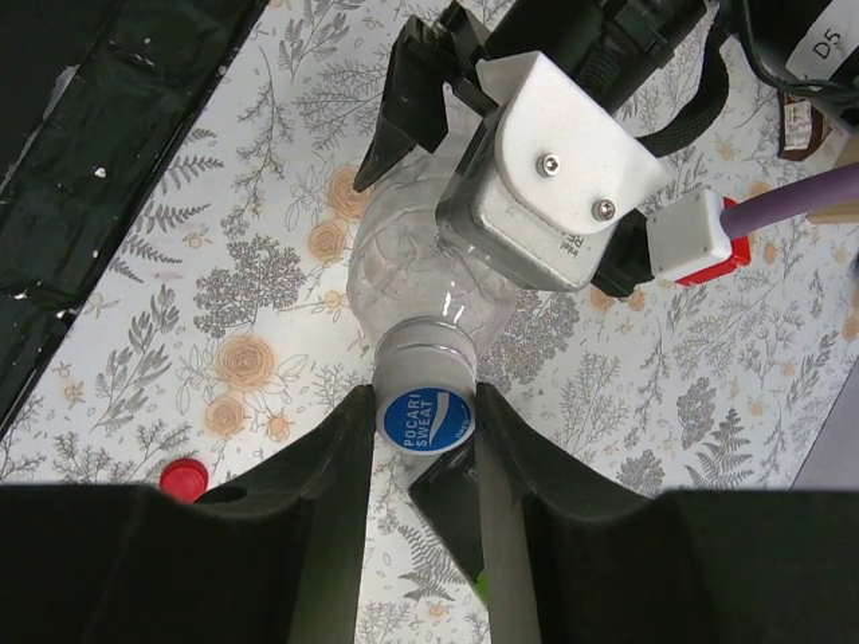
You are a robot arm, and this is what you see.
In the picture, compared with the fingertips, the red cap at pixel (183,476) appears lower.
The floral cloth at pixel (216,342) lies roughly 269 mm from the fingertips.
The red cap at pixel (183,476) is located 293 mm from the end effector's fingertips.
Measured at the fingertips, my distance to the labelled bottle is 31 mm.
